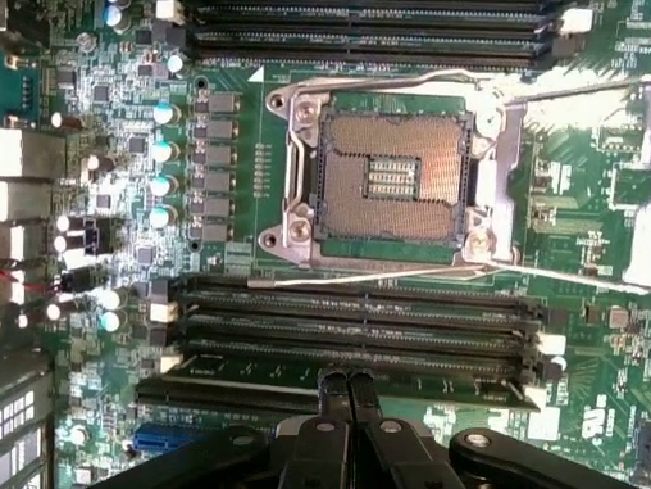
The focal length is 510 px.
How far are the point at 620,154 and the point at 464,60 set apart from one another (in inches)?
2.72

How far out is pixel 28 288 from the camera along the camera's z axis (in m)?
0.203

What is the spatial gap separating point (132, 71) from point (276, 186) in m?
0.077

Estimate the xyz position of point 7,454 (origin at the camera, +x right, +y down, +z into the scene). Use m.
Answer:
(-0.127, 0.084, 0.195)

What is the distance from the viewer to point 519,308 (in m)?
0.196

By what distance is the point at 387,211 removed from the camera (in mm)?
200

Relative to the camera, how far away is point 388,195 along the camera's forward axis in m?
0.199

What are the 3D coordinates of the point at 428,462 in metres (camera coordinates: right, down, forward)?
(0.018, 0.039, 0.091)

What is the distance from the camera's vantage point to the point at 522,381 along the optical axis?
19.4cm

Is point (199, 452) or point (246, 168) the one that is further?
point (246, 168)

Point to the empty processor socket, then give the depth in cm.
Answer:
(392, 175), 19.8 cm

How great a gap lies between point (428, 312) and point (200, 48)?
0.139 meters

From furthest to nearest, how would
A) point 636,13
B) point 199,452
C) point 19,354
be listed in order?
point 19,354 > point 636,13 > point 199,452

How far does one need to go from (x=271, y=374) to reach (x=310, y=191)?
7.2cm

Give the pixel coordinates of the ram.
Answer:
(324, 366)

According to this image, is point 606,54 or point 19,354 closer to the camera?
point 606,54

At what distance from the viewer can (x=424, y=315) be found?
202 millimetres

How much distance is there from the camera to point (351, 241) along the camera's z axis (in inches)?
7.95

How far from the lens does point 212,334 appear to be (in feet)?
0.682
